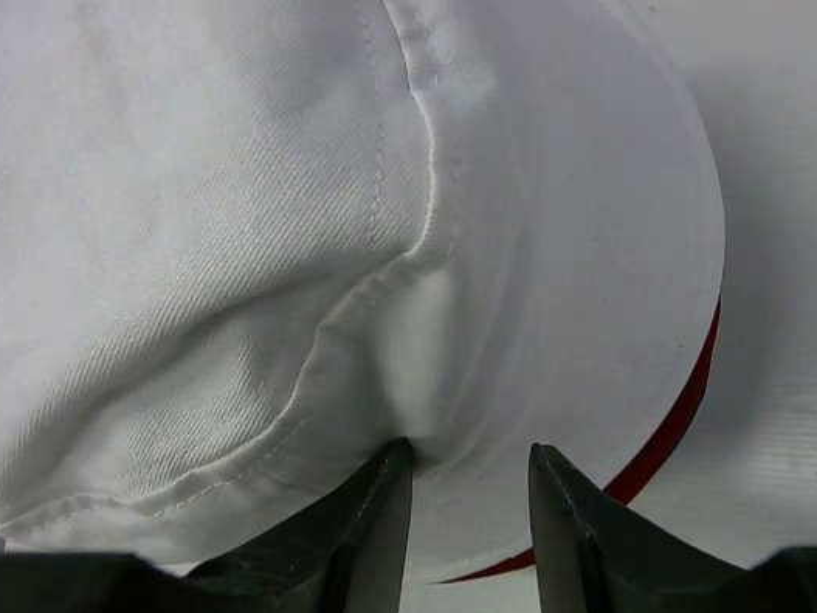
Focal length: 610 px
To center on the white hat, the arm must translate left.
